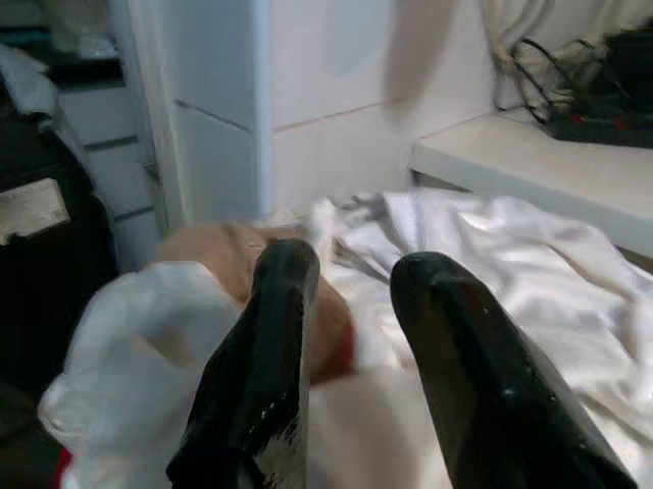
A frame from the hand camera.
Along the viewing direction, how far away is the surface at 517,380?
6.0 cm
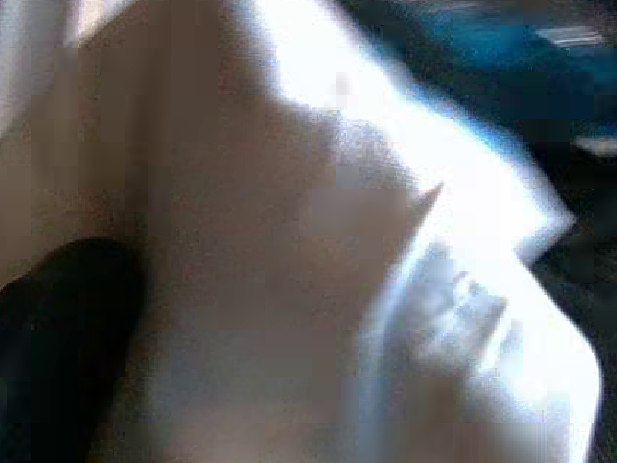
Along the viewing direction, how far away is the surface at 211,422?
7.0 cm
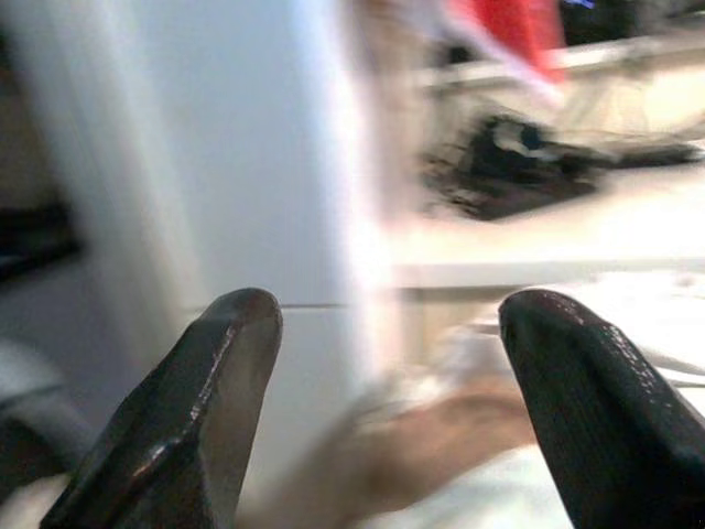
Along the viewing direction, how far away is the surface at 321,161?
29.0 cm
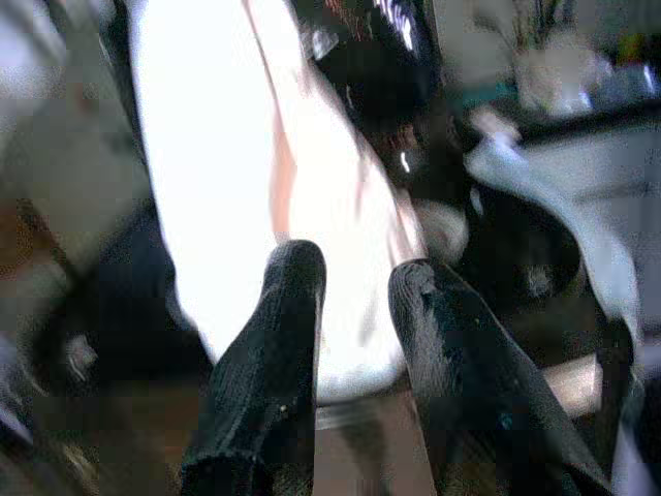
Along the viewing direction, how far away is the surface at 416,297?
8.3 cm
